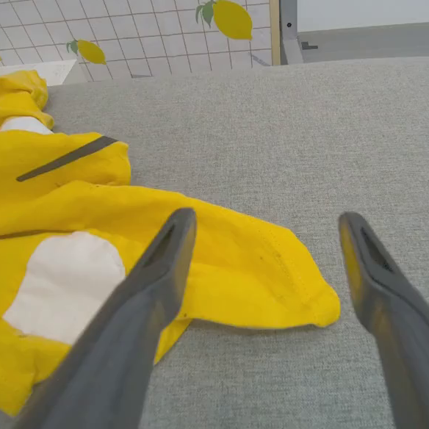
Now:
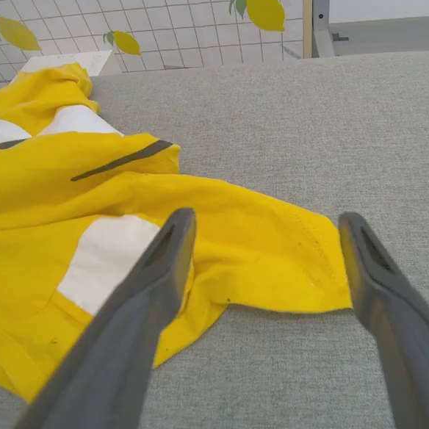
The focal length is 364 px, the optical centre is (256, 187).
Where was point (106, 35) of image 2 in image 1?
[69, 44]
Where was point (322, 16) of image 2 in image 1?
[290, 25]
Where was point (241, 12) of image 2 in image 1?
[208, 20]
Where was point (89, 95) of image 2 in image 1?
[43, 107]
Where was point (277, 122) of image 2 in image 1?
[234, 131]
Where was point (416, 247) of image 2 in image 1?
hidden
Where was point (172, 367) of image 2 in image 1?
hidden
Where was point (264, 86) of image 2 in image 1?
[223, 94]
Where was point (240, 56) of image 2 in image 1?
[209, 64]
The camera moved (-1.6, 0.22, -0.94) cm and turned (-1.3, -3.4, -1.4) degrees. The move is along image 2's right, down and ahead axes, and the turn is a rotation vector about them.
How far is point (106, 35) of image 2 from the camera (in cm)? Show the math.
In image 1: (69, 44)
Lens distortion: small
With the camera's turn undone = (69, 44) rotated by (1.3, 3.4, 1.4) degrees = (97, 34)
Parallax in x = 97 - 106 = -9 px, too small to triangulate
Depth ~ 82.7 cm
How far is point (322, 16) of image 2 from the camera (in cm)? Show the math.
In image 1: (290, 25)
Lens distortion: small
With the camera's turn undone = (290, 25) rotated by (1.3, 3.4, 1.4) degrees = (317, 15)
Parallax in x = 317 - 322 = -5 px, too small to triangulate
Depth ~ 93.9 cm
